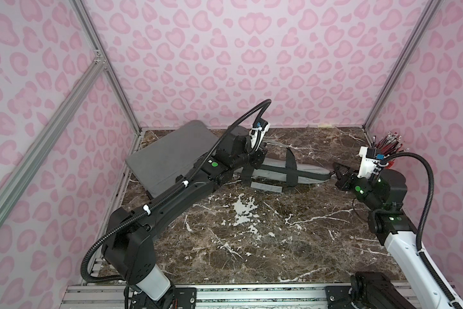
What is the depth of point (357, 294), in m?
0.676
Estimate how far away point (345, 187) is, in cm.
70.1
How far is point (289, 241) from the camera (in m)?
0.874
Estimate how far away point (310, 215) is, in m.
0.936
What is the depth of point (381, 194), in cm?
60.5
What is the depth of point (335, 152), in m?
1.132
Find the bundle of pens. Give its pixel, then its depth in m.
(388, 141), 0.933 m
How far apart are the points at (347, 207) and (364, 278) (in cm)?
32.9
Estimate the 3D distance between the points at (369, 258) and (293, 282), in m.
0.283
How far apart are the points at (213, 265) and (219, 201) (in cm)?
23.8
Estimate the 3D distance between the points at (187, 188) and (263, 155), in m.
0.256
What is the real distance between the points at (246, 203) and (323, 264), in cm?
34.6
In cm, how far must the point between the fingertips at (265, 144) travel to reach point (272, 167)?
8.0
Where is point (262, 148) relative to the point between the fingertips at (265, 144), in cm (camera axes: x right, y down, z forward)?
-1.8, 1.3, -9.4
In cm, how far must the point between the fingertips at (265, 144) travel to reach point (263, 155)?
11.1
